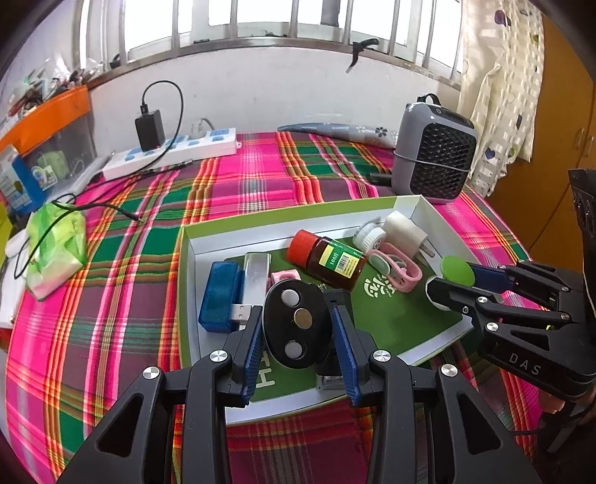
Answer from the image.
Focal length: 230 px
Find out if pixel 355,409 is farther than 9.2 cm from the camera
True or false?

True

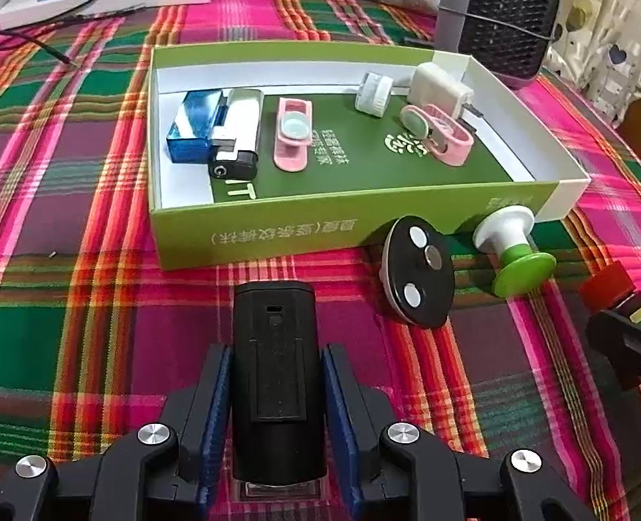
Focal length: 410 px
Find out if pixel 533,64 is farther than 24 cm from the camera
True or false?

True

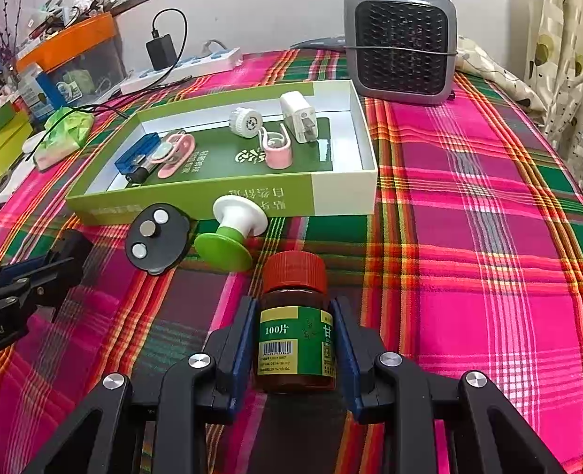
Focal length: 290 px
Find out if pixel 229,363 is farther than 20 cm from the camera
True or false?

False

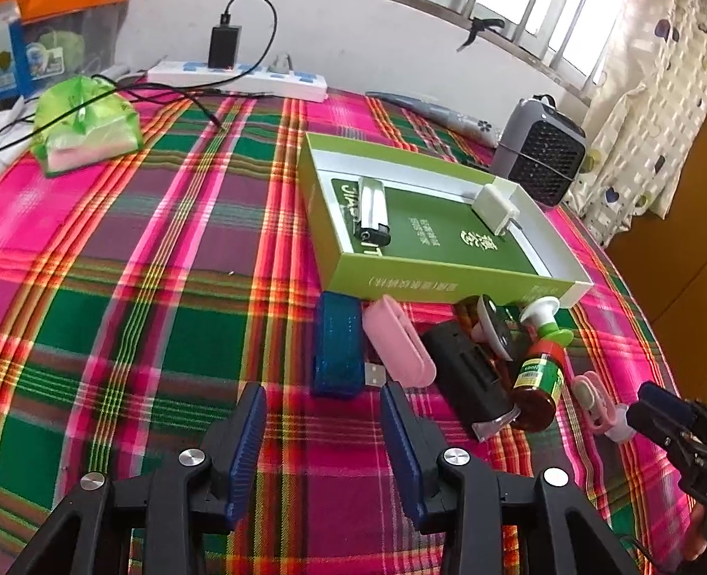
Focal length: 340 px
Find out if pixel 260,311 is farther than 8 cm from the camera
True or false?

True

